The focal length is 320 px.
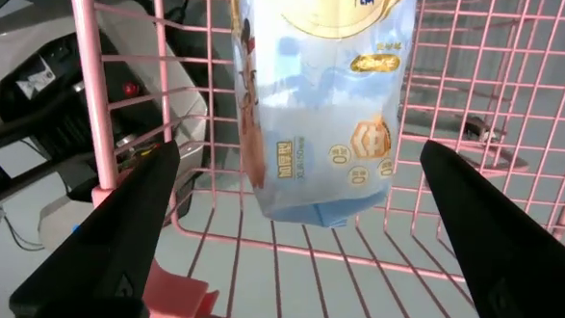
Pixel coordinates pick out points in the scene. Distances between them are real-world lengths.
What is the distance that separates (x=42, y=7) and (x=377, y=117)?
0.726 meters

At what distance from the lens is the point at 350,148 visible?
0.467 feet

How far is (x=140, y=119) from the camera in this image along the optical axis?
0.674 metres

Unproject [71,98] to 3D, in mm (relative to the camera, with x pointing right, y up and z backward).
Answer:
(-452, 129, -666)

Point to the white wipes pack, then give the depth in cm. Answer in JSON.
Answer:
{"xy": [323, 105], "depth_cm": 13.7}

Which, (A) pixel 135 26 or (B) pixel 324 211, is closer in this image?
(B) pixel 324 211

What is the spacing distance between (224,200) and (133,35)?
18.65 inches

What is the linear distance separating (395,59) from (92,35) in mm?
129

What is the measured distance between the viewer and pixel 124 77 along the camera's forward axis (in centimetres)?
62.4

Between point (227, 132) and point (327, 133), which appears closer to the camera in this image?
point (327, 133)

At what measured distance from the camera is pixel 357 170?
0.479 ft

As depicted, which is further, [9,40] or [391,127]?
[9,40]

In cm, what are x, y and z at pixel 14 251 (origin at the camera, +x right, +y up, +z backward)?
(-90.9, -31.2, -104.4)

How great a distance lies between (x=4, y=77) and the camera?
64.5 centimetres

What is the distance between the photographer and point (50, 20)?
1.933 ft

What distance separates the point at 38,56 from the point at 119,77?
182mm

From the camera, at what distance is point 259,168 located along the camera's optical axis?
0.494 ft

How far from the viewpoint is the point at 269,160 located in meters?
0.142
